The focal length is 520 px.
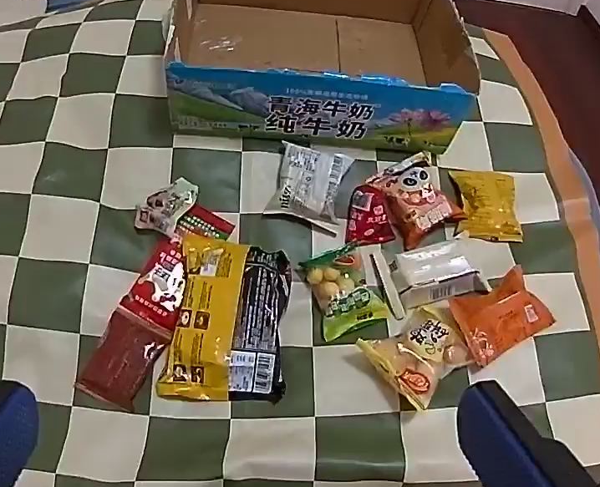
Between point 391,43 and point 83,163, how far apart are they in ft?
1.482

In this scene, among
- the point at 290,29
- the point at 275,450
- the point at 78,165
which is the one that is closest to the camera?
the point at 275,450

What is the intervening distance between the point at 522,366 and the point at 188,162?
437 millimetres

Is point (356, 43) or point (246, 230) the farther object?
point (356, 43)

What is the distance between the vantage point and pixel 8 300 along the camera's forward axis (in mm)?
479

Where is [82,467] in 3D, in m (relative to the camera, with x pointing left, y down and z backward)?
(0.198, 0.212, -0.417)

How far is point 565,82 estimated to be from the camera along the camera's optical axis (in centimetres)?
190.9

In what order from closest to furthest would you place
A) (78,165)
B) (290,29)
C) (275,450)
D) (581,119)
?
(275,450) < (78,165) < (290,29) < (581,119)

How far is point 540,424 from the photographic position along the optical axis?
0.462 meters

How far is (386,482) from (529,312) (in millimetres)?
236

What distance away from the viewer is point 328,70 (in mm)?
654

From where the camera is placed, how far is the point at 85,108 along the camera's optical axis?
23.16 inches

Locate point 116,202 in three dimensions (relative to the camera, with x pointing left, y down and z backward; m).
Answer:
(0.206, -0.046, -0.552)

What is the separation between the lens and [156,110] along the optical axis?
0.598 meters

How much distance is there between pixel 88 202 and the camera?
1.783 feet

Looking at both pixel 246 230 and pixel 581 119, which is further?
pixel 581 119

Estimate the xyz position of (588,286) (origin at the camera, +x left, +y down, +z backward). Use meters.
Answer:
(-0.350, 0.053, -0.549)

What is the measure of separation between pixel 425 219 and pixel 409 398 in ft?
0.696

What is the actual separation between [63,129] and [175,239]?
8.26 inches

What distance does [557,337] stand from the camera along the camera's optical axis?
0.515 m

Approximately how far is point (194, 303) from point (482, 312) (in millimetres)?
297

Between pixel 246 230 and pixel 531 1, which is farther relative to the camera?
pixel 531 1

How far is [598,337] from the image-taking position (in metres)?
0.516
